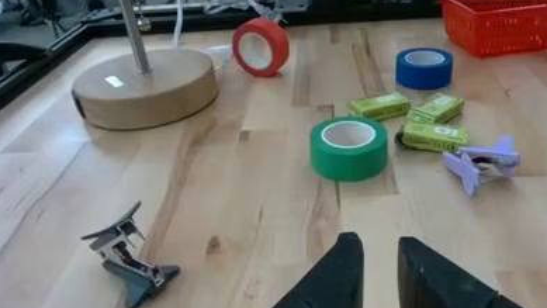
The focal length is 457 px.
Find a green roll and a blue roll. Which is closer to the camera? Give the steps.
Green roll: at (349, 146), depth ≈ 38.8 cm
Blue roll: at (422, 69), depth ≈ 51.8 cm
Compare the depths: 38.8 < 51.8
Closer: green roll
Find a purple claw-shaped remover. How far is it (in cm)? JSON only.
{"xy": [476, 159], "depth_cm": 39.0}
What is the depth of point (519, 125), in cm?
45.6
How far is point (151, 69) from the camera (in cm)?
51.9
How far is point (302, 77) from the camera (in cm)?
55.6
